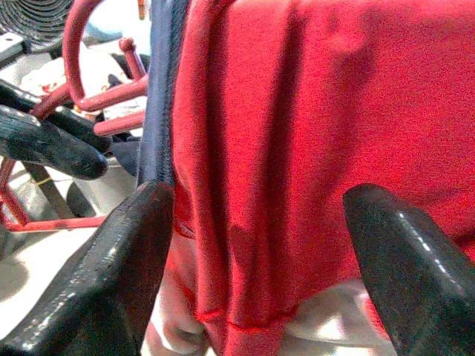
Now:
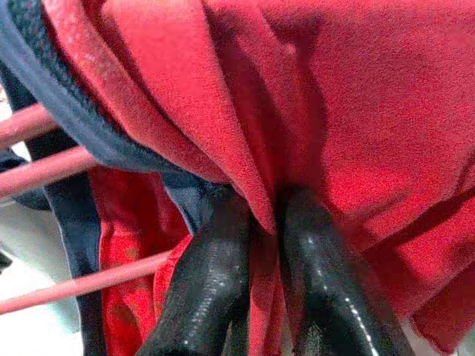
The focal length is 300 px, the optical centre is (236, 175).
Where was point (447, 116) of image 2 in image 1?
out of view
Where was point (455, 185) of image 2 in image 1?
out of view
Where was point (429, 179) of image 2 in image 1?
out of view
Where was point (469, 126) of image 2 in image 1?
out of view
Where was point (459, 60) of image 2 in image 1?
out of view
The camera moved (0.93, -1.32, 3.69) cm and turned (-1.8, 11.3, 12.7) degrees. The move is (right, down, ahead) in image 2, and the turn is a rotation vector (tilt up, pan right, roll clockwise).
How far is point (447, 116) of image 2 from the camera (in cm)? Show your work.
Match in image 1: out of view, so can't triangulate
Depth ≈ 7.9 cm
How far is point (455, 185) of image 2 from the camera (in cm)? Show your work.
Match in image 1: out of view, so can't triangulate
Depth ≈ 8.9 cm
